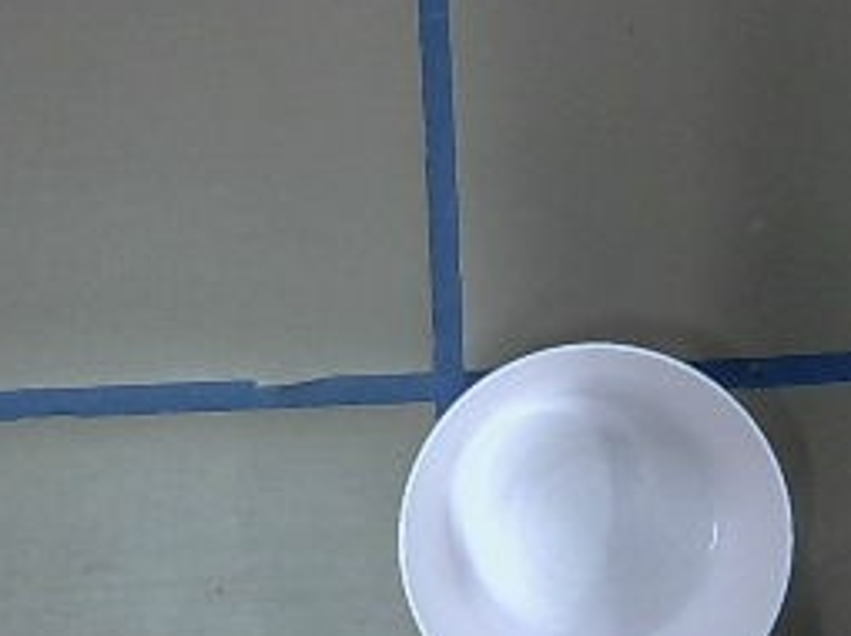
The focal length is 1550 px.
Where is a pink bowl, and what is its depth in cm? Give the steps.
Pixel: (594, 533)
Edge pixels: (400, 540), (795, 540)
Span in the image = 795 - 400 = 395 px
Physical span ≈ 12.2 cm
Distance from the camera = focal length * physical span / span in the image = 1550 * 12.2 / 395 = 47.9 cm
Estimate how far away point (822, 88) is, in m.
0.51
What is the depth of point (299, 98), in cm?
51.2
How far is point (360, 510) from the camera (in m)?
0.52
